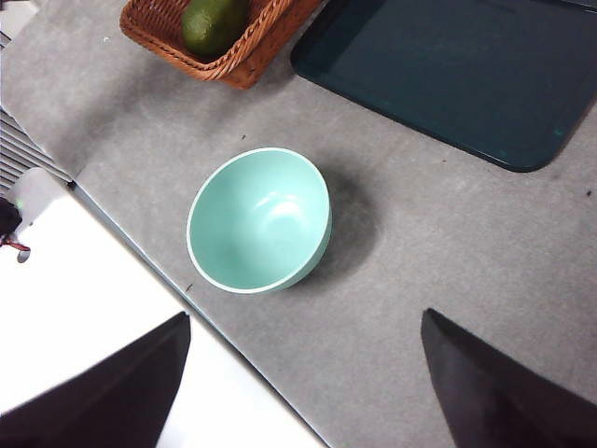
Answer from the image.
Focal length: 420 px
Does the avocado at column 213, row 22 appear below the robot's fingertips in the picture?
no
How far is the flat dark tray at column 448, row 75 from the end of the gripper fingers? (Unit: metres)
0.317 m
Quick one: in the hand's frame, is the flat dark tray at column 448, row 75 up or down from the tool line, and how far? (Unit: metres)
0.059 m up
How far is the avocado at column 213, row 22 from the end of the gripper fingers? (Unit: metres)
0.408 m
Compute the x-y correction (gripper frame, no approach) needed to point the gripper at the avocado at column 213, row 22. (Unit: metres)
0.097 m left, 0.107 m up
